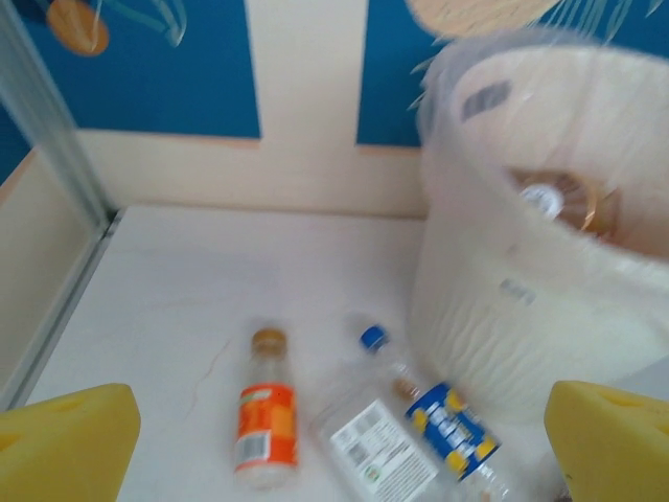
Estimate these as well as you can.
**How far back from the lens is the bin at (502, 298)? Measure in mm. A rough figure will do.**
292

**How far back from the lens is the orange-label bottle at (264, 427)? Measure in mm. A rough figure will do.**
379

**How far back from the lens is the spot at pixel (38, 37)? Measure in mm. A rough figure will do.**
453

**How far back from the lens is the spot at pixel (389, 487)? Measure in mm. A rough figure will do.**
360

**How far back from the lens is the spot at pixel (386, 48)? Measure in mm. A rough figure will do.**
445

**How far back from the lens is the spot at pixel (502, 276)? Measure in mm. A rough figure will do.**
277

**If I drew a straight line from the orange-label bottle at (264, 427) to the bin at (502, 298), how long would it be? Measure in mm. A rough figure will do.**
241

